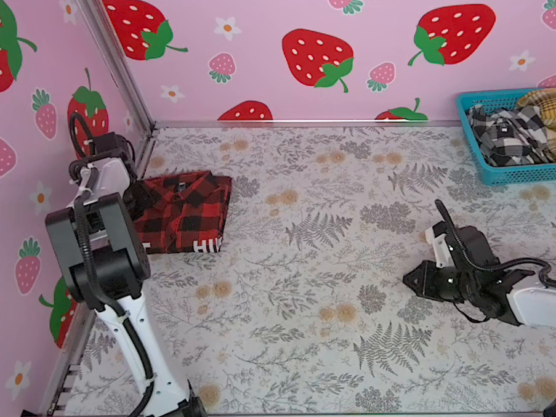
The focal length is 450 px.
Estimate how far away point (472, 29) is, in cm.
106.1
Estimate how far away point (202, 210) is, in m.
1.011
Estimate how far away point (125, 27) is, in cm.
103.2
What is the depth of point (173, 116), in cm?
124.2
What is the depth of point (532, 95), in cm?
116.0
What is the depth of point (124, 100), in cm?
116.8
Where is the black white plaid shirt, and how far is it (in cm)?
(505, 137), 106.4 cm
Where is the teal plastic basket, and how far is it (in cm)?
(528, 134), 109.0 cm
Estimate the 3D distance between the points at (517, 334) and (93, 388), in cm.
79.7
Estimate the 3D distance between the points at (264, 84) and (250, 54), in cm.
9.8
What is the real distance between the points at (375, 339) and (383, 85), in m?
0.632
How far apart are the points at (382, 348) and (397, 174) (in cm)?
43.1
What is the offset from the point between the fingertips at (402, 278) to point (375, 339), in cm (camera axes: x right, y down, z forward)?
-5.8, 10.8, -4.1
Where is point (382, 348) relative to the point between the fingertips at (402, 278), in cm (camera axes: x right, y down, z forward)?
-4.8, 12.1, -5.3
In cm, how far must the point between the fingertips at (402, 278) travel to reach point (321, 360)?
22.2
